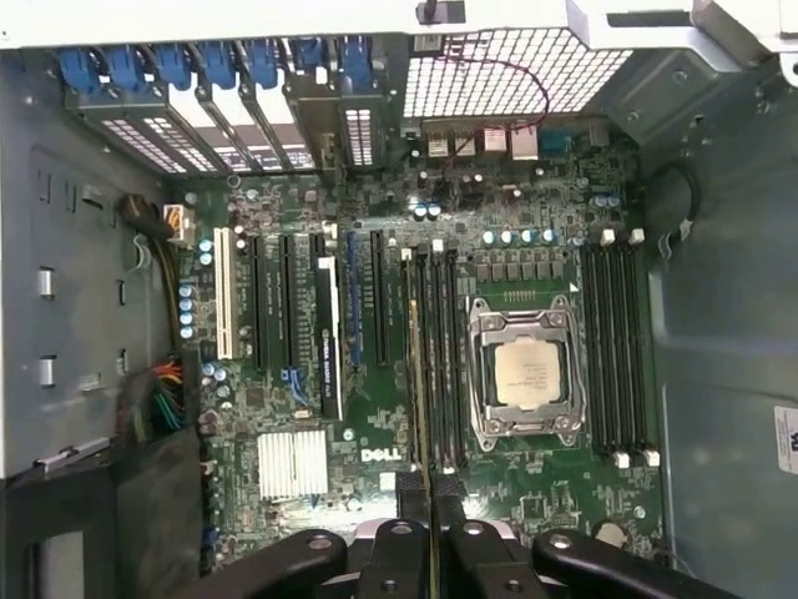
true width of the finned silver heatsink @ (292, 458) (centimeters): 4.3
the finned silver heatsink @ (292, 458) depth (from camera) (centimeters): 32.0
